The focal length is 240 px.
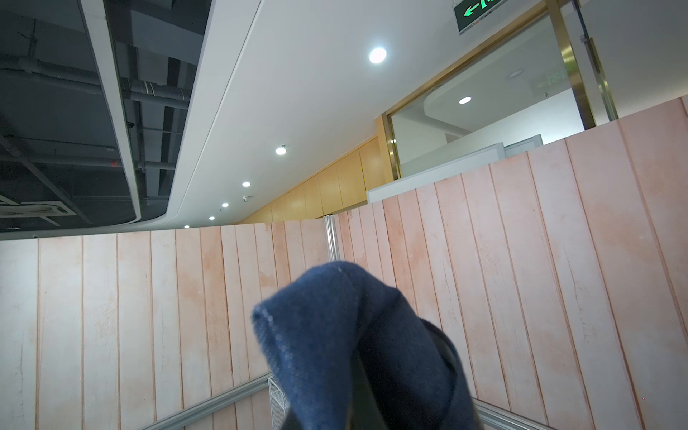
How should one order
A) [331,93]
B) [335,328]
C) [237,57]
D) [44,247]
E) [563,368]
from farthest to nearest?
1. [331,93]
2. [237,57]
3. [44,247]
4. [563,368]
5. [335,328]

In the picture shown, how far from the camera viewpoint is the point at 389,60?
185.0cm

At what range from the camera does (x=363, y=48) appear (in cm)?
171.5

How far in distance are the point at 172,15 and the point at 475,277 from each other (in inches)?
99.73

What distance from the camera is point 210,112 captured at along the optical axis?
218.9 cm

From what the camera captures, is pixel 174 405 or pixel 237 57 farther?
pixel 237 57

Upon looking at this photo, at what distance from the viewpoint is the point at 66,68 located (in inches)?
77.57

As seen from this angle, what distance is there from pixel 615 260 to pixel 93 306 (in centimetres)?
116.8

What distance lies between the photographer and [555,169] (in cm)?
50.8

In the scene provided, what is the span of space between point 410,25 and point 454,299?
1.664 meters

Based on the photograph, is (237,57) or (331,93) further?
(331,93)

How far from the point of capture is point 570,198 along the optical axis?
0.490 m

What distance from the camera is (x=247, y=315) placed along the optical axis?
813 millimetres

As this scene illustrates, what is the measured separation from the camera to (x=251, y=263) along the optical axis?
33.81 inches

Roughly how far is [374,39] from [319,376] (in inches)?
78.40

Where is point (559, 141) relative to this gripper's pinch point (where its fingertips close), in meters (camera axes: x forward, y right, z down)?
(0.407, 0.482, -0.188)

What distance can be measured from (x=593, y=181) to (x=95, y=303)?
117.1 cm

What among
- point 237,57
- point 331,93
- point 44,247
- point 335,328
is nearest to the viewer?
point 335,328

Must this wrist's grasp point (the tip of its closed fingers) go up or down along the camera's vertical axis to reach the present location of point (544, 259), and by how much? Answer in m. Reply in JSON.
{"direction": "down", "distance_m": 0.046}

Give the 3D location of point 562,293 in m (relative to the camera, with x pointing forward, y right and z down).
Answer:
(0.503, 0.488, 0.159)

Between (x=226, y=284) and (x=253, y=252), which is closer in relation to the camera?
(x=226, y=284)

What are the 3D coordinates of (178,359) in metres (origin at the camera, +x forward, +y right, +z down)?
(0.693, -0.435, 0.398)

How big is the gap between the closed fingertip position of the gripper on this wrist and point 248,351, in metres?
0.835

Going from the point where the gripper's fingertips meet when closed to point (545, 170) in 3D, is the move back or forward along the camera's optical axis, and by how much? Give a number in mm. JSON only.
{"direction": "forward", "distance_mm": 426}

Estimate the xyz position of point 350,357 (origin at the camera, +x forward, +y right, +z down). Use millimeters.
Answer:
(71, 6, 40)

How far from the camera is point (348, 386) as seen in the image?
2.62 inches

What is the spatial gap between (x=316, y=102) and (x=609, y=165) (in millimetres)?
2068
